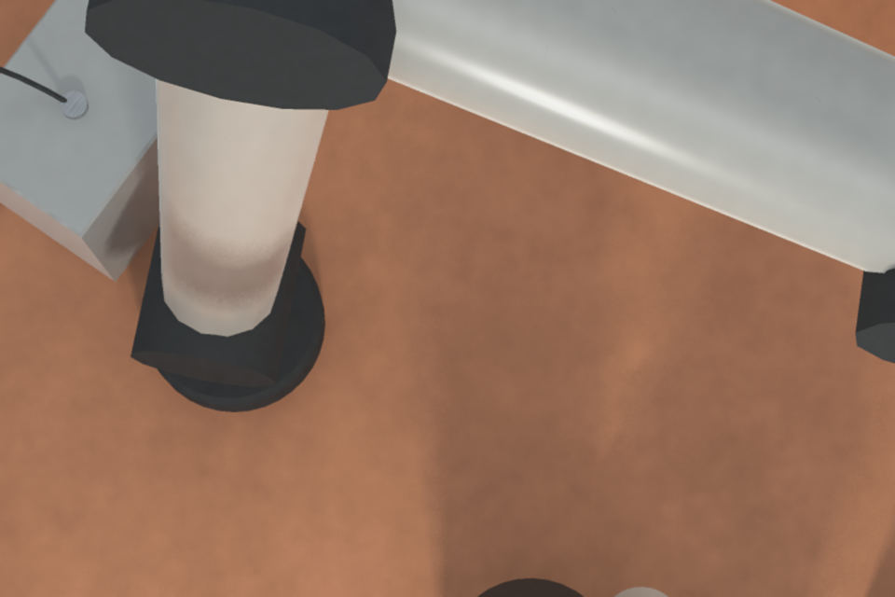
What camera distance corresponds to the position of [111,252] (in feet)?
3.89

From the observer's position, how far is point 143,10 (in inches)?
20.32

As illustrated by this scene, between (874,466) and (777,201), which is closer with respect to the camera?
(777,201)

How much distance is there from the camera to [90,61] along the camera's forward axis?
1.14m

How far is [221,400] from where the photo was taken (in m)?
1.18

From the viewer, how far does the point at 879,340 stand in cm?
63.4

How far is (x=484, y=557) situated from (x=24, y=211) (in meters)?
0.36

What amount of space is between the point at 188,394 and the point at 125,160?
0.16 metres

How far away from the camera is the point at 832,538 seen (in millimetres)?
1198

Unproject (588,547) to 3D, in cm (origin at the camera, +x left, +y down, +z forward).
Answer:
(-8.9, 15.6, 119.7)

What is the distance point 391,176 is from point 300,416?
0.17 meters

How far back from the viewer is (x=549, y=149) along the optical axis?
125.2cm

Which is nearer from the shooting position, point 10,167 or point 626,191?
point 10,167

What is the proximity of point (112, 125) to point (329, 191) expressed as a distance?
0.17 metres

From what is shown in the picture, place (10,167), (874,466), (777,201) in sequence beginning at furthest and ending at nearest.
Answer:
(874,466), (10,167), (777,201)

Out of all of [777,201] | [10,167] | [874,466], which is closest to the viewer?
[777,201]

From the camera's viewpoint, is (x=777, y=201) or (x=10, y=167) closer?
(x=777, y=201)

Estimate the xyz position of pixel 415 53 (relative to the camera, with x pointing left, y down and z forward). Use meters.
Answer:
(0.009, -0.070, 0.548)

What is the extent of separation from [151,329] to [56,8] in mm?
209

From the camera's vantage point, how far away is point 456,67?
1.808 feet

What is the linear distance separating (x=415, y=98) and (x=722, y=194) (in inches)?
26.97

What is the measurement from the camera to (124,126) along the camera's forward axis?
112.9 centimetres

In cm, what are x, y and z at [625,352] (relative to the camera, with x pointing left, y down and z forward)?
(-11.4, 3.4, 122.3)
